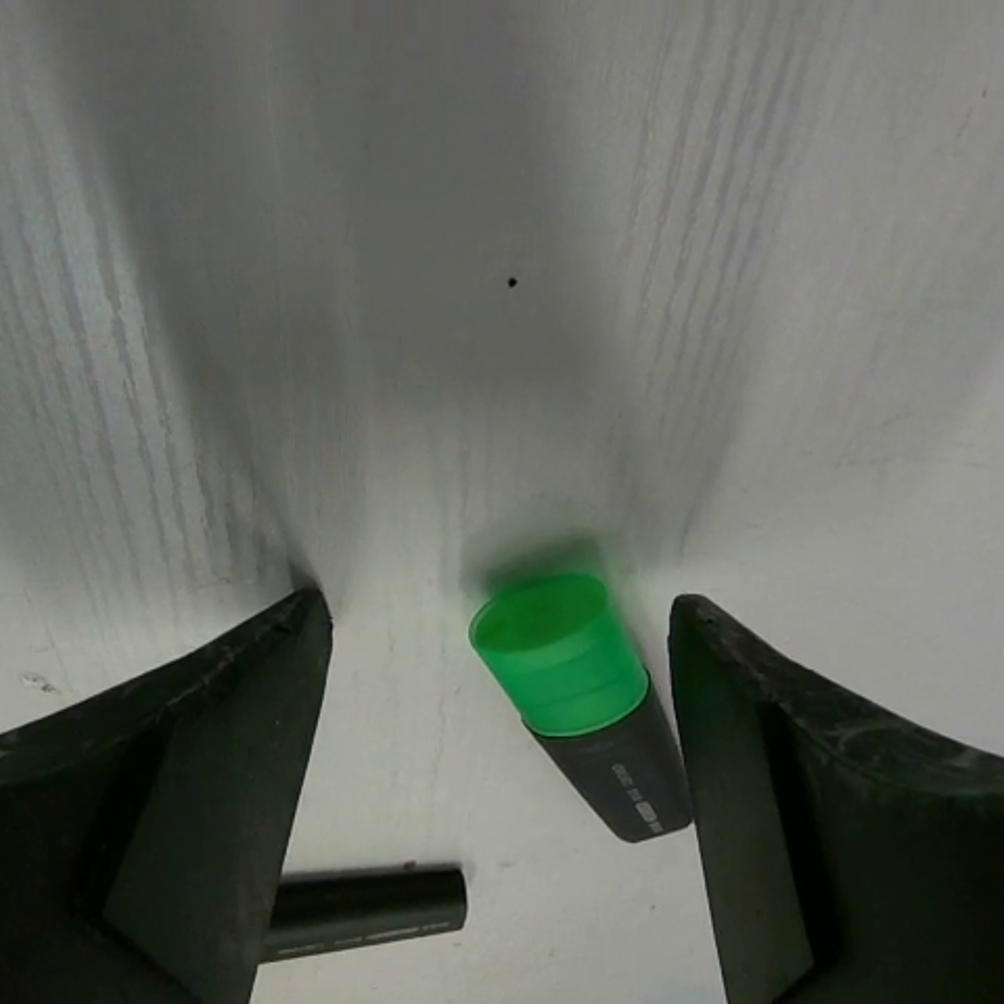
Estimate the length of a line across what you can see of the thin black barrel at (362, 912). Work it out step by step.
Physical size ≈ 2.1 cm
Edge pixels: (355, 869), (368, 945)
Apparent size = sqrt((368 - 355)^2 + (945 - 869)^2) = 77 px
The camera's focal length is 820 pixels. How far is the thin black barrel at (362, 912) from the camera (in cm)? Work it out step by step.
Distance = focal length * physical size / apparent size = 820 * 2.1 / 77 = 22.4 cm
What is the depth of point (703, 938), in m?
0.32
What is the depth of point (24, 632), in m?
0.14
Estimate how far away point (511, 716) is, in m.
0.18
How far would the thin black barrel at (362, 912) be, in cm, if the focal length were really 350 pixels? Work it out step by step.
Distance = focal length * physical size / apparent size = 350 * 2.1 / 77 = 9.5 cm
